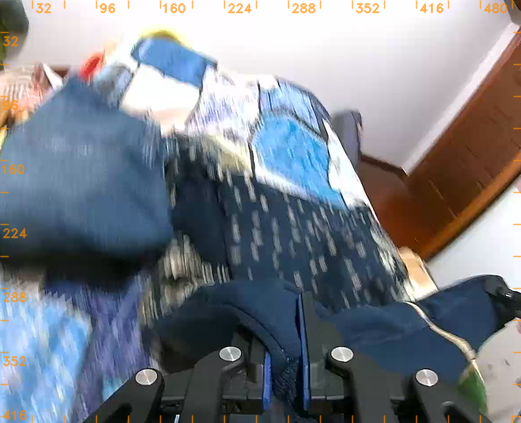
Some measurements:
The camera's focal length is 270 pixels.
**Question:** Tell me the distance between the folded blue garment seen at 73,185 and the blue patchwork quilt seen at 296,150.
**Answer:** 49.3 centimeters

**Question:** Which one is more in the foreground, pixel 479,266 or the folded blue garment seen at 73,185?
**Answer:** the folded blue garment seen at 73,185

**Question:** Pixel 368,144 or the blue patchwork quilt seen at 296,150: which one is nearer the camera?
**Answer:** the blue patchwork quilt seen at 296,150

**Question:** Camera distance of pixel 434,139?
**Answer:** 186.6 centimeters

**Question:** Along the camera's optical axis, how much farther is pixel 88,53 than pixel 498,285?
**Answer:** 81.4 centimeters

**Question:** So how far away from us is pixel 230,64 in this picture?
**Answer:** 133.2 centimeters

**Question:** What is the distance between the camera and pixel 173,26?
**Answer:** 108.7 centimeters

